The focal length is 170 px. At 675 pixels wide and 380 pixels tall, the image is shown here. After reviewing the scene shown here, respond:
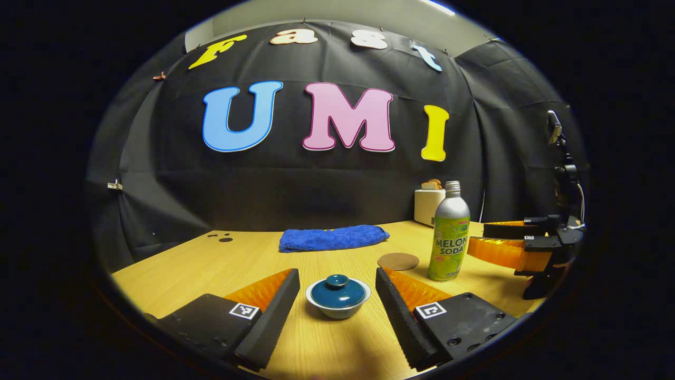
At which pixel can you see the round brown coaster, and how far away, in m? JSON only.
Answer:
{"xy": [398, 260], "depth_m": 0.380}

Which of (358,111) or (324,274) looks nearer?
(324,274)

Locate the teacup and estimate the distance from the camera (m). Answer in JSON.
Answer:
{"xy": [338, 298], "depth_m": 0.162}

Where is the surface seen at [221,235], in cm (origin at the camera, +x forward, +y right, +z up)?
(58.7, -49.7, -19.9)

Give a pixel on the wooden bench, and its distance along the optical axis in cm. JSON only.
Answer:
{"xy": [211, 263], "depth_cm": 32.7}

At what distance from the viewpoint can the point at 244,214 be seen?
61.8 centimetres

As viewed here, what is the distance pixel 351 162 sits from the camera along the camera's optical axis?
2.181 ft

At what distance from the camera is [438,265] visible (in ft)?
0.775

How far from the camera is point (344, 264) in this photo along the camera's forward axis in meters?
0.394

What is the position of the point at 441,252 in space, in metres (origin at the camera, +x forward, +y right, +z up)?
(0.233, 0.178, -0.113)

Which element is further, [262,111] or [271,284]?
[262,111]

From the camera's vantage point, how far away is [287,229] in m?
0.675

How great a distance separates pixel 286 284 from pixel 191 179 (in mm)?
725

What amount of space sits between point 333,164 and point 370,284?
505 millimetres

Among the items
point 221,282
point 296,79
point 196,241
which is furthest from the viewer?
point 296,79

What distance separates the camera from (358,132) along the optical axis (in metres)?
0.635

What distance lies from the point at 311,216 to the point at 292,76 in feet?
2.281

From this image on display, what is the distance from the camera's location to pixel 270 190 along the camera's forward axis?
2.038ft

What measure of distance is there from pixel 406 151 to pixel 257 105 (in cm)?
66.9

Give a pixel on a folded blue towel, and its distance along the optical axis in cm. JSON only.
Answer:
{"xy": [331, 238], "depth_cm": 54.5}

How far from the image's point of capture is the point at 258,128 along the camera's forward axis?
54.5 cm
